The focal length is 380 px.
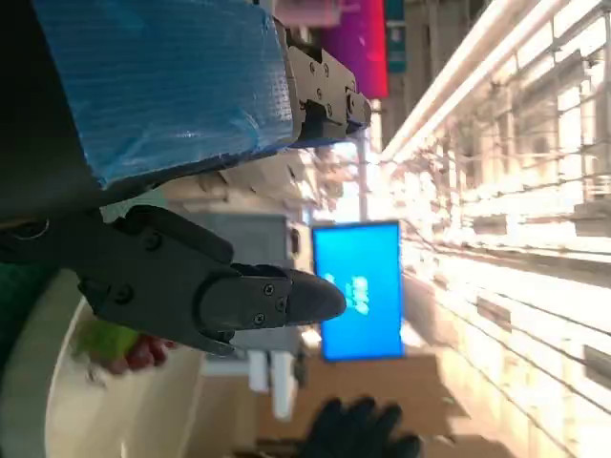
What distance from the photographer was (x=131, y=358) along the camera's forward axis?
0.313 meters

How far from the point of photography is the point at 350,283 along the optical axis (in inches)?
65.25

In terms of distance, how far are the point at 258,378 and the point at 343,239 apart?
65.8cm

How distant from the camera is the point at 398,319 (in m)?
1.684

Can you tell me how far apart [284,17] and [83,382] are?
1.670 metres

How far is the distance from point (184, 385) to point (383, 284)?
1328 mm

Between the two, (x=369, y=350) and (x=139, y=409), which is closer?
(x=139, y=409)

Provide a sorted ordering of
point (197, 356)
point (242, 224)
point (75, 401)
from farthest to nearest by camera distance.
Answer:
1. point (242, 224)
2. point (197, 356)
3. point (75, 401)

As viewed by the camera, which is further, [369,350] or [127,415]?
[369,350]

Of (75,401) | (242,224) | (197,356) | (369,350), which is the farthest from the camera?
(369,350)

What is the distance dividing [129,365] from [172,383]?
0.116 metres

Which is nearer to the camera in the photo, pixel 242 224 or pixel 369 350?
pixel 242 224

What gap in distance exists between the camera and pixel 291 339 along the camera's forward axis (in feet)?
4.105

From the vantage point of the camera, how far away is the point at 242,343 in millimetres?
1330

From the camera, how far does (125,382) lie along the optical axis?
1.204 ft

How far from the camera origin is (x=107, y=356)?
300mm

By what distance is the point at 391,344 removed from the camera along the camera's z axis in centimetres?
170.1

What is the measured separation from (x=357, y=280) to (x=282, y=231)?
23.22 inches

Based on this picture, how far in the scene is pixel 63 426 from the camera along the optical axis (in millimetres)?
273

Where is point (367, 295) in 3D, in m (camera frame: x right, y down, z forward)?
(0.280, 0.284, 1.667)

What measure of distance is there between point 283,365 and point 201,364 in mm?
1071

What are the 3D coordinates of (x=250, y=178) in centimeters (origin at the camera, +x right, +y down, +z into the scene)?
(-52.2, -51.2, 365.3)

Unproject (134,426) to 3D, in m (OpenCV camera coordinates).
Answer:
(-0.170, 0.195, 0.371)
